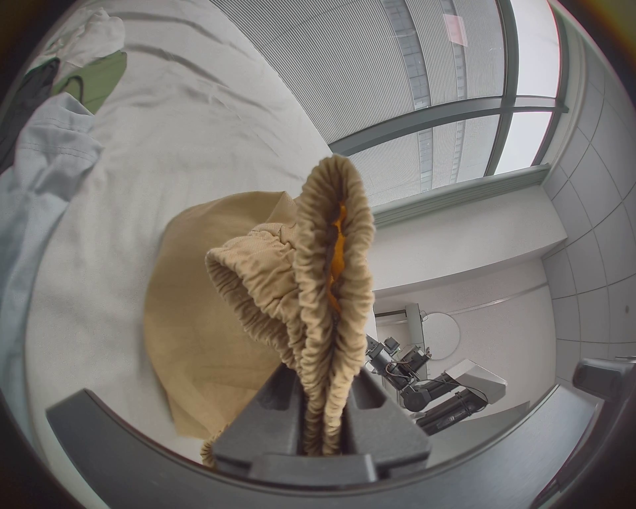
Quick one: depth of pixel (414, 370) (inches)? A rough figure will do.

Looks like 13 inches.

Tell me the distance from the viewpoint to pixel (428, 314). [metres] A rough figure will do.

Pixel (428, 314) sits about 2.05 metres away.

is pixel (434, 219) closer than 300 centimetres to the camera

Yes

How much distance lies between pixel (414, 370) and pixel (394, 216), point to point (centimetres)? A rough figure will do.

About 172 centimetres.

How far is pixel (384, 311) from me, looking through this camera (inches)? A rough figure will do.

The camera is 91 inches from pixel (384, 311).

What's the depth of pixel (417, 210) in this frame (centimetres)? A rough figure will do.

168 centimetres or so.

